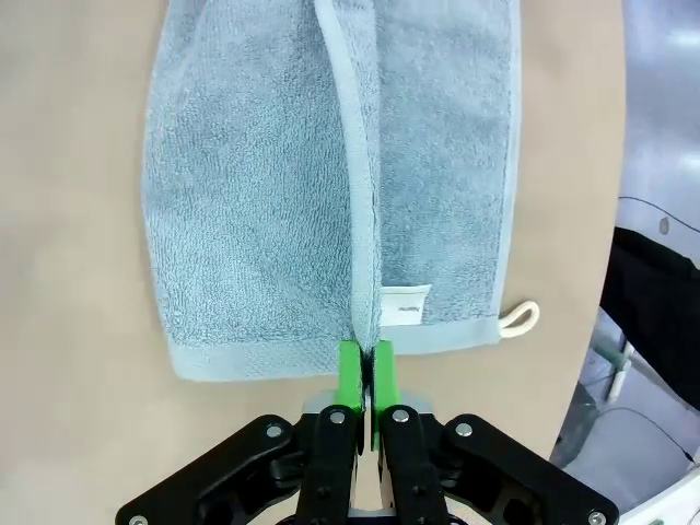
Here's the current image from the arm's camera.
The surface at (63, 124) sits 16.3 cm from the camera.
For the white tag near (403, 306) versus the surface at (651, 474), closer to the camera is the white tag near (403, 306).
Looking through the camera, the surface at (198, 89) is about 17.2 cm away.
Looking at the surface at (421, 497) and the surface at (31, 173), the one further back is the surface at (31, 173).
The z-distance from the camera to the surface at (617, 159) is 22.2 cm.
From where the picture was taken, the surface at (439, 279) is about 22.2 cm away.
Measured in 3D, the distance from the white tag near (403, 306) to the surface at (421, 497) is 14.8 cm.
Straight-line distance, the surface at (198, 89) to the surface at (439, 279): 16.5 cm.
